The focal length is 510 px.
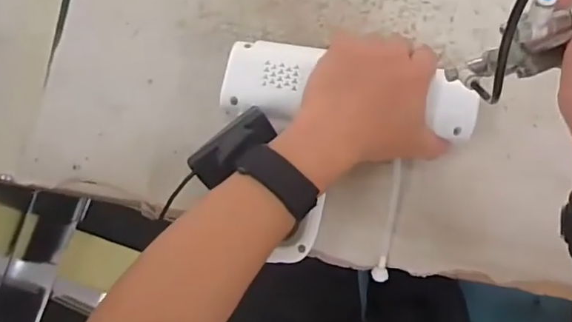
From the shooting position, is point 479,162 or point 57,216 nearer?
point 479,162

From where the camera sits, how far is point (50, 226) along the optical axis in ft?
3.746

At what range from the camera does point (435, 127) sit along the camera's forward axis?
16.55 inches

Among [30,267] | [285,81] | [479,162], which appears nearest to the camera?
[285,81]

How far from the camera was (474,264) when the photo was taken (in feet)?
1.490

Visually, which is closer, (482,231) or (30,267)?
(482,231)

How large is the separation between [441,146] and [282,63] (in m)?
0.150

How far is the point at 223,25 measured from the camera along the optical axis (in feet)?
1.608

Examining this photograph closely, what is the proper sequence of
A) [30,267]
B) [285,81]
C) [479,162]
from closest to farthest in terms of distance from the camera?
[285,81], [479,162], [30,267]

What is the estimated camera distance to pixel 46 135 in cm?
49.1

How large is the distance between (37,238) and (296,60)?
92.1 cm

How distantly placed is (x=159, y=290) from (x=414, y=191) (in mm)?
241

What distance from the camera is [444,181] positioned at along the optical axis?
46.2 cm

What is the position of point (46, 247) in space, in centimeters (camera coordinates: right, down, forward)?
(-54.1, 19.6, 115.7)

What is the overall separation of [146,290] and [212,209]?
69 millimetres

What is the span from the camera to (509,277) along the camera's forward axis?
1.477 feet

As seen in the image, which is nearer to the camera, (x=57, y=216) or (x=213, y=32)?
(x=213, y=32)

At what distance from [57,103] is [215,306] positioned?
268 mm

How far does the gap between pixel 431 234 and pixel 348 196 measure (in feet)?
0.274

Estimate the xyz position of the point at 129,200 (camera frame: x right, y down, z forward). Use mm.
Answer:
(-146, 37, 479)

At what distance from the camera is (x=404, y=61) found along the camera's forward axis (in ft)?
1.342

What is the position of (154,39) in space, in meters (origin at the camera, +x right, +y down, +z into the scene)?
(-0.126, -0.116, 0.491)

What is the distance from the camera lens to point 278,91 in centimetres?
41.8
